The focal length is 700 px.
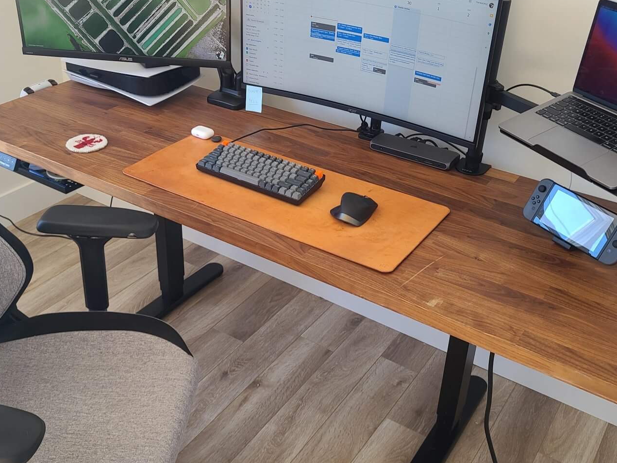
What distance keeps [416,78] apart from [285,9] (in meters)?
0.39

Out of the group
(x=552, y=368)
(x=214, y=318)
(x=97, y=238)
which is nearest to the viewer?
(x=552, y=368)

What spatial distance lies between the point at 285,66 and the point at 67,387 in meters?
0.99

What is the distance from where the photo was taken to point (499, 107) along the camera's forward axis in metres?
1.65

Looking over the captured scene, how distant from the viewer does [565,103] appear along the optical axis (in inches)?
61.8

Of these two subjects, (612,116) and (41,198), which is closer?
(612,116)

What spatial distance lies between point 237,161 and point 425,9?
21.9 inches

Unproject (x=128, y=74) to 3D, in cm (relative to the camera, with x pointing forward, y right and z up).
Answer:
(197, -52, 45)

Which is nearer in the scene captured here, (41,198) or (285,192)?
(285,192)

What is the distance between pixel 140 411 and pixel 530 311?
72cm

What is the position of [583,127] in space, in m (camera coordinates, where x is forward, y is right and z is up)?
(1.50, 0.58, 0.22)

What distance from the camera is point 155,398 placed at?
130 centimetres

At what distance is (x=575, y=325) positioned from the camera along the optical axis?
4.04ft

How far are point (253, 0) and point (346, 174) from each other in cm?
54

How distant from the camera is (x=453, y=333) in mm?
1229

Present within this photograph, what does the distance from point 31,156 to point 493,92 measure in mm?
1136

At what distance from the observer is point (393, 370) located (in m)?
2.19

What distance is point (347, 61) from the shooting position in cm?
175

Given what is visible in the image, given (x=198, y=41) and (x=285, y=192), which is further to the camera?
(x=198, y=41)

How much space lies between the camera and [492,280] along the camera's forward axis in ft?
4.39

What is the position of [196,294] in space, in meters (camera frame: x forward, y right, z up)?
(2.46, -0.39, -0.22)

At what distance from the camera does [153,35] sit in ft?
6.36

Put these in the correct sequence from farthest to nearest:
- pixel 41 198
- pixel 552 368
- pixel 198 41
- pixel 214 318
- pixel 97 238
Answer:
pixel 41 198
pixel 214 318
pixel 198 41
pixel 97 238
pixel 552 368
